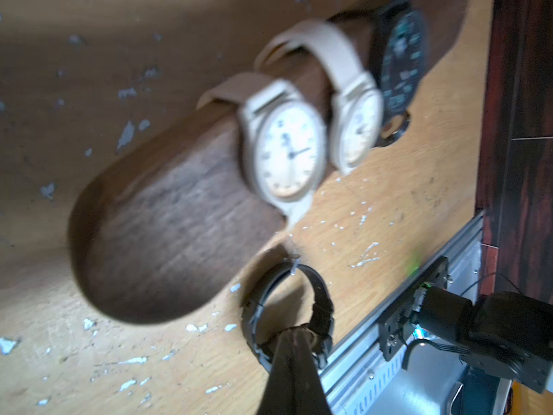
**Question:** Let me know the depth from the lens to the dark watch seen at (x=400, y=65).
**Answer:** Roughly 10.2 centimetres.

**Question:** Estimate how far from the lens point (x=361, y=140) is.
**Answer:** About 9.9 centimetres.

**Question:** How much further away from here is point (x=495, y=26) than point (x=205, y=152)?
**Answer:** Just about 34.3 centimetres.

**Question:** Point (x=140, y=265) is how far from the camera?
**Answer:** The camera is 6.3 centimetres from point (x=140, y=265).

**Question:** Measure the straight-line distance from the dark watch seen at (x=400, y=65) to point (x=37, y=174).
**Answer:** Straight line: 17.0 centimetres.

